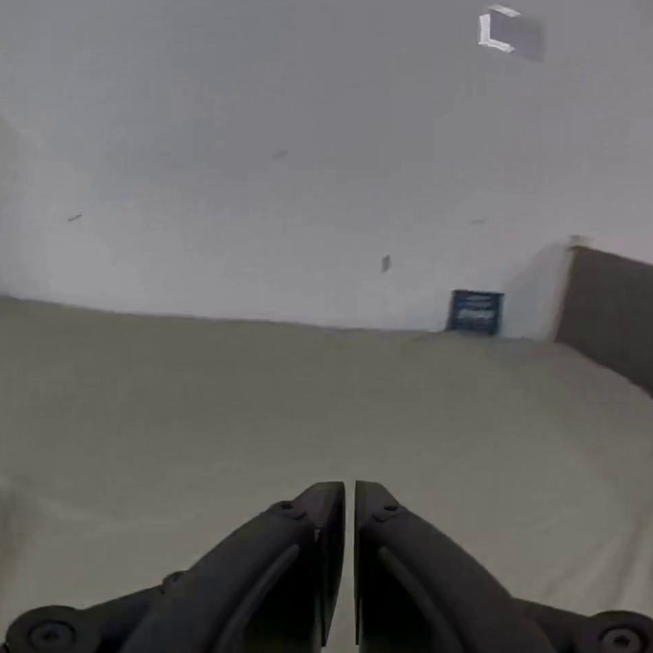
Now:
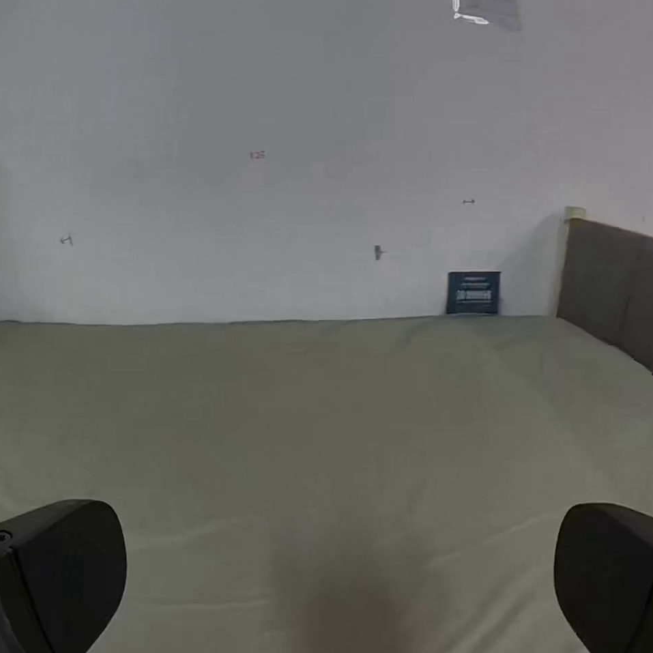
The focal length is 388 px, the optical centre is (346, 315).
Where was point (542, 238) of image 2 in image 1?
[545, 264]
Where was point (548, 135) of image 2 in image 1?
[559, 165]
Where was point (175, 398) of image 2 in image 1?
[174, 382]
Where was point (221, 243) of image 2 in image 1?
[230, 239]
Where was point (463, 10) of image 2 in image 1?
[489, 37]
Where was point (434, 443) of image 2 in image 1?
[439, 445]
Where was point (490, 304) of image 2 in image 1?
[491, 324]
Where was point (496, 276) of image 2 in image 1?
[499, 297]
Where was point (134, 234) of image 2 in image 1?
[144, 220]
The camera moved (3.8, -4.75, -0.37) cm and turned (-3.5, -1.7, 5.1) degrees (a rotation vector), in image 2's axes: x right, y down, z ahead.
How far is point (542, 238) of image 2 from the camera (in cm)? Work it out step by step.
In image 1: (545, 264)
Lens distortion: too large to triangulate
Estimated depth ≈ 113.9 cm
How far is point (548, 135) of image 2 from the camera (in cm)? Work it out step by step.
In image 1: (559, 165)
Lens distortion: too large to triangulate
Estimated depth ≈ 102.6 cm
